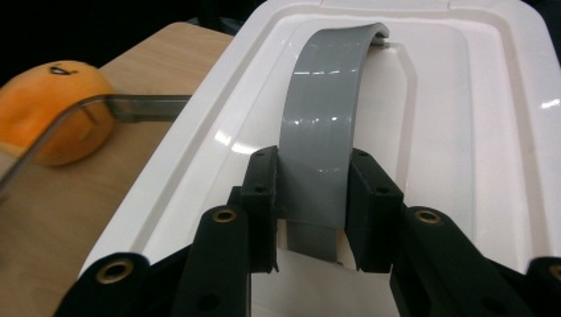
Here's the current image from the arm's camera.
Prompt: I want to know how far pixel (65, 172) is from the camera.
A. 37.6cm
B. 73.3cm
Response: A

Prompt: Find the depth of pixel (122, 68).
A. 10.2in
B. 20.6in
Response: B

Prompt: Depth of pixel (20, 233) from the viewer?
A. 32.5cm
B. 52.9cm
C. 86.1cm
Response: A

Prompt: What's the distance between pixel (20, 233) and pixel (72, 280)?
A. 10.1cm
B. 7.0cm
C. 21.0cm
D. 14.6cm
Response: A

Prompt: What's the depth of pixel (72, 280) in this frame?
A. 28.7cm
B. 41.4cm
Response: A

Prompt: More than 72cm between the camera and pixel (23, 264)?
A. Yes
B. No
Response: B

